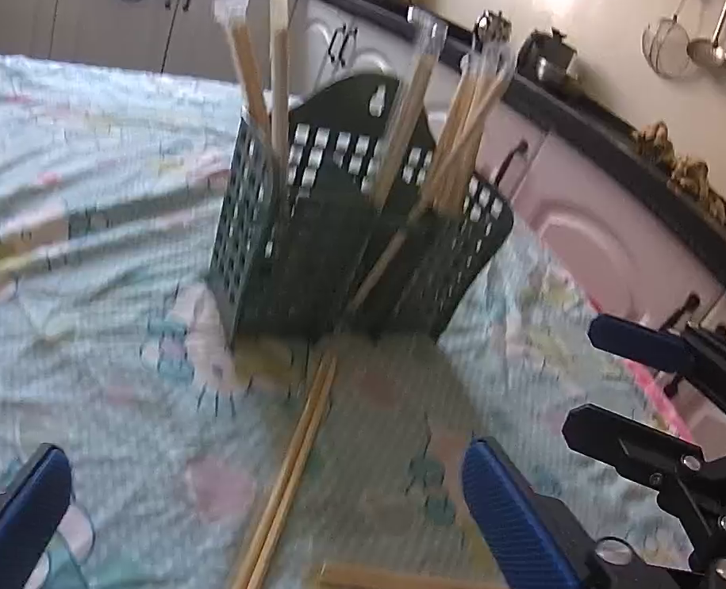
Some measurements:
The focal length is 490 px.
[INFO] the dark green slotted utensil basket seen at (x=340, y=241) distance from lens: 267 millimetres.
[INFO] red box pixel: Not visible.
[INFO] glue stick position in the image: No glue stick visible.
